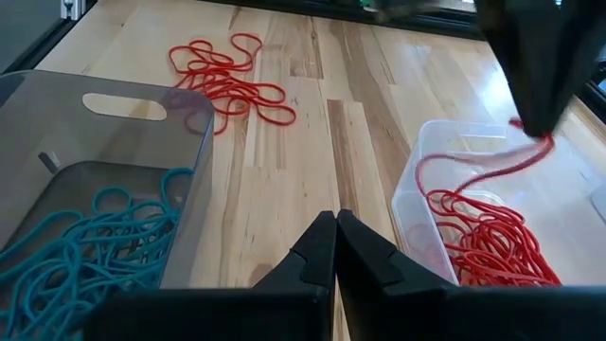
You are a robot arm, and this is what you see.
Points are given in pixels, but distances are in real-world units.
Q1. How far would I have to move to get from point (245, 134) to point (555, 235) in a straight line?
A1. about 31.2 cm

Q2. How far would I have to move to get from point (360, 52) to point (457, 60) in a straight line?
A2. about 16.7 cm

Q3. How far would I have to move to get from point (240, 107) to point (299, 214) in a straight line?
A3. about 14.5 cm

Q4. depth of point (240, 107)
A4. about 33.3 cm

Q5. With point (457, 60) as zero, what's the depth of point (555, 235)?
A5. about -20.2 cm

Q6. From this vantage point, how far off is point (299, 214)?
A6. about 25.8 cm

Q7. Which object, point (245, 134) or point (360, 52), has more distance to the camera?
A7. point (360, 52)

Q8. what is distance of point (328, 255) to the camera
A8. about 7.0 cm

